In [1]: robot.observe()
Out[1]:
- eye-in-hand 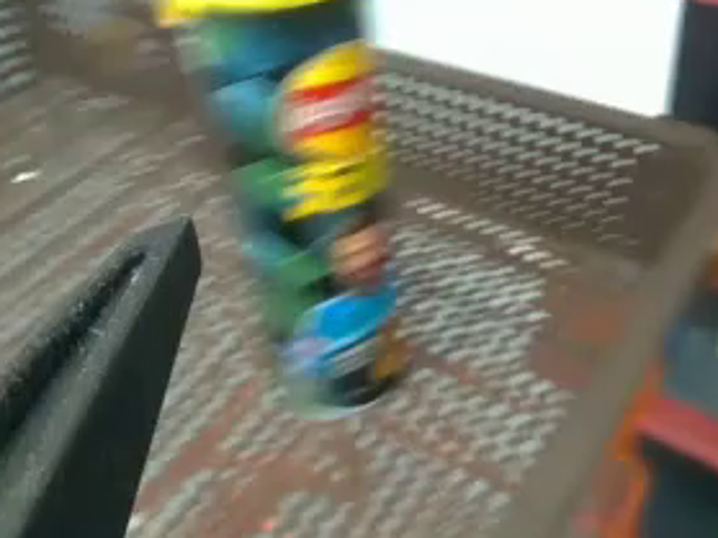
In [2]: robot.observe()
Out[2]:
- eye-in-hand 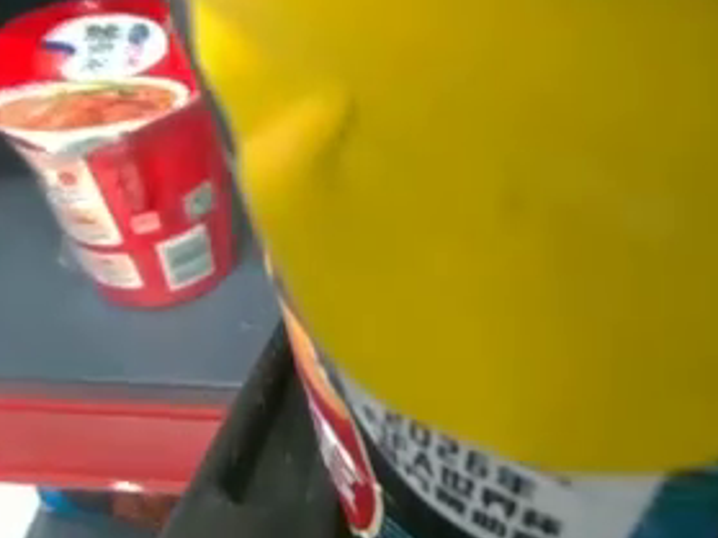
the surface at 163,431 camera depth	350 millimeters.
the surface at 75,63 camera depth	333 millimeters.
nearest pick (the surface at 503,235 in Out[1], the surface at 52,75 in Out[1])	The surface at 503,235 in Out[1].
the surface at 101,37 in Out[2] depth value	345 millimeters.
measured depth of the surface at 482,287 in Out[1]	453 millimeters.
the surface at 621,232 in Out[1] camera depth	452 millimeters.
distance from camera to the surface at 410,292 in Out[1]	457 millimeters.
